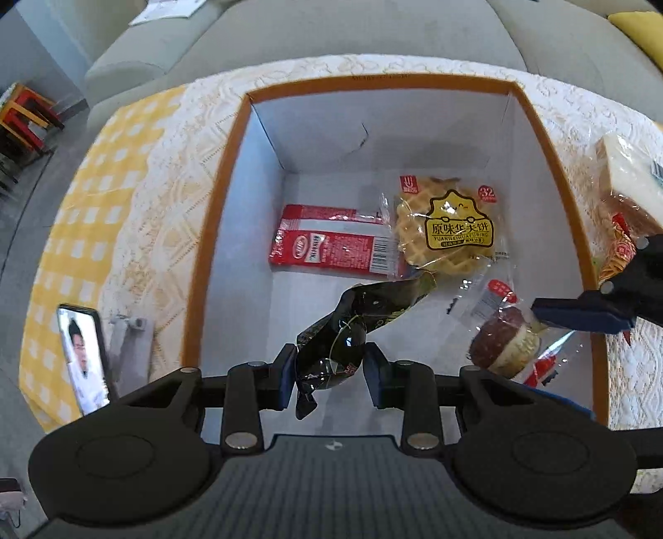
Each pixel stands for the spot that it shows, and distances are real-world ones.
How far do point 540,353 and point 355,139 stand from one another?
21.9cm

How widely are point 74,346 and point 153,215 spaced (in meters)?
0.18

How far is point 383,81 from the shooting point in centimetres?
19.2

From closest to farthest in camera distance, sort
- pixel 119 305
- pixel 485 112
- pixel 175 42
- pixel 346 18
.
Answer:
pixel 485 112 → pixel 119 305 → pixel 346 18 → pixel 175 42

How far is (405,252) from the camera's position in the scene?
0.23 meters

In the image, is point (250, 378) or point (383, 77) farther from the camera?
point (383, 77)

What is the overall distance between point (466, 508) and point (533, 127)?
0.22 m

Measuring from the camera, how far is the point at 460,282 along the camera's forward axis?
237 mm

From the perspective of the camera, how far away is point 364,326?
138 mm

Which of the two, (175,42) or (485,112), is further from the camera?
(175,42)

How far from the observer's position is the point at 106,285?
0.30 metres

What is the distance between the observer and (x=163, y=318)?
0.901 ft

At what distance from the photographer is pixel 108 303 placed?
0.966 feet

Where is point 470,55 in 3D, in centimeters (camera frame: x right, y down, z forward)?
(22.1, -35.5, 36.6)

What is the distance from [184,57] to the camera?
0.51m

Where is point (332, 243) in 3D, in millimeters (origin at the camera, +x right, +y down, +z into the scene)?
(-1, -28, 259)

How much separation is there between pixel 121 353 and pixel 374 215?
276 mm
